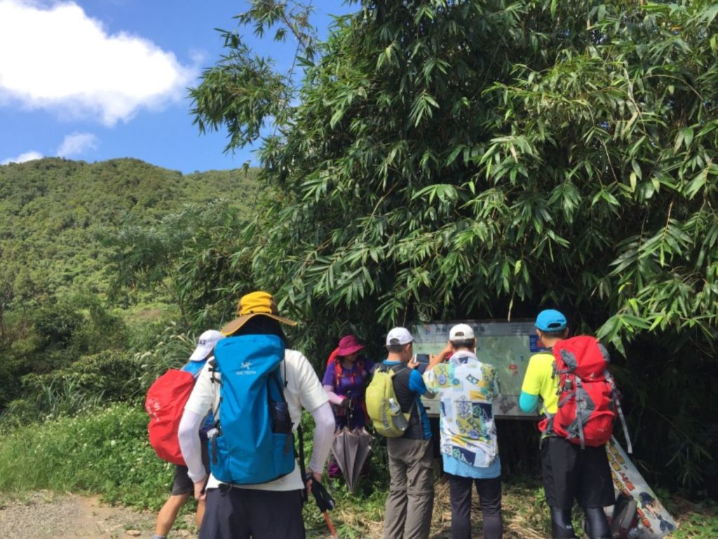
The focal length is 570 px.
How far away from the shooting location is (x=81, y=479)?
6004 millimetres

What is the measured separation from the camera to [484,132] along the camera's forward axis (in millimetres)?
4703

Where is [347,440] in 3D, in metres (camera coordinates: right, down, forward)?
(-0.10, 1.47, 4.91)

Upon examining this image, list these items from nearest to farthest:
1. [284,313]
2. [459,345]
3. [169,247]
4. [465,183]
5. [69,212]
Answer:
[459,345]
[465,183]
[284,313]
[169,247]
[69,212]

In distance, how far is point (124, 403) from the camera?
9656 millimetres

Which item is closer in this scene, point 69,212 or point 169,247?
point 169,247

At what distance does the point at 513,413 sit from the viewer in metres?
4.57

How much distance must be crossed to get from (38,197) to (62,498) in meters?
50.5

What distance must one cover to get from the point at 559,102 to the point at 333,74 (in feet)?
8.90

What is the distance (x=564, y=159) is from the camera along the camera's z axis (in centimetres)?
415

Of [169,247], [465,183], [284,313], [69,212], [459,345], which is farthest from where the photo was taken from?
[69,212]

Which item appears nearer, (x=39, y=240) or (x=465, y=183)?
(x=465, y=183)

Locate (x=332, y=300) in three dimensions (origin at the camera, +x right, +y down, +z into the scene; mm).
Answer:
(-228, 264, 4812)

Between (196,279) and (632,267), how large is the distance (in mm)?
5666

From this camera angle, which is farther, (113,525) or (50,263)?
(50,263)

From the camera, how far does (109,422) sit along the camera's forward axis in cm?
741

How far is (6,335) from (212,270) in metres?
6.84

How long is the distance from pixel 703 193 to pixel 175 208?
1568 inches

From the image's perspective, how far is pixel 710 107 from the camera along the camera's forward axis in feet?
12.9

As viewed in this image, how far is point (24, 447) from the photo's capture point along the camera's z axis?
7020 millimetres

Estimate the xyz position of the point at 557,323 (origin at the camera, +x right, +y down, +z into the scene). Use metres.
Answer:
(1.23, 0.33, 3.53)

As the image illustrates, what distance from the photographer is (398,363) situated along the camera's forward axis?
395 cm

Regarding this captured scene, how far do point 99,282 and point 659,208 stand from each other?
29.9m
